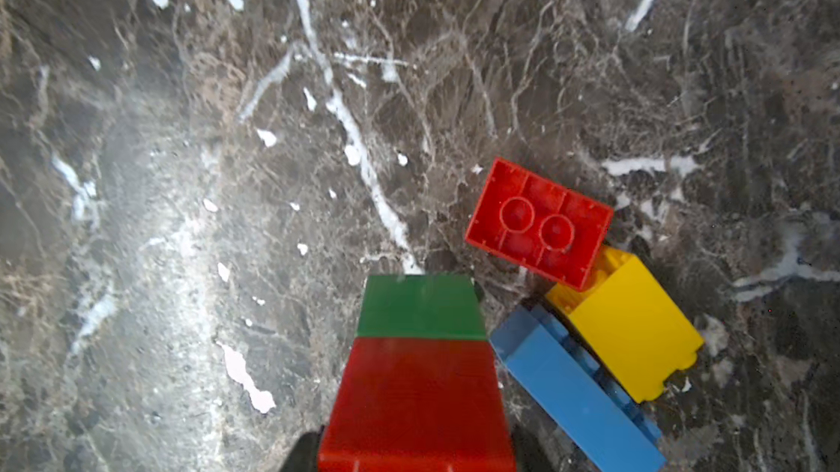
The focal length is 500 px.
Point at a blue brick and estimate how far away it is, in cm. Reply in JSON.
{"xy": [572, 389], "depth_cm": 17.8}
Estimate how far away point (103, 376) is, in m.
0.207
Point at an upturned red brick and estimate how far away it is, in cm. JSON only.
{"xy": [539, 225], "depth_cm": 19.0}
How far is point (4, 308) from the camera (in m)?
0.207
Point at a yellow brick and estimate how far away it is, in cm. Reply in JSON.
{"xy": [629, 322], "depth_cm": 17.8}
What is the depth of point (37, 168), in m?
0.208
